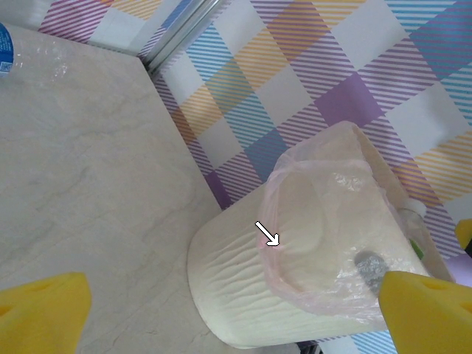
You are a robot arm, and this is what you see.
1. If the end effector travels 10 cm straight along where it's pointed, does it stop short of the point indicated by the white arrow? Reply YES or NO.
YES.
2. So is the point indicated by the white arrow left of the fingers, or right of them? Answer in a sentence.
The lateral correction needed for the point indicated by the white arrow is to the right.
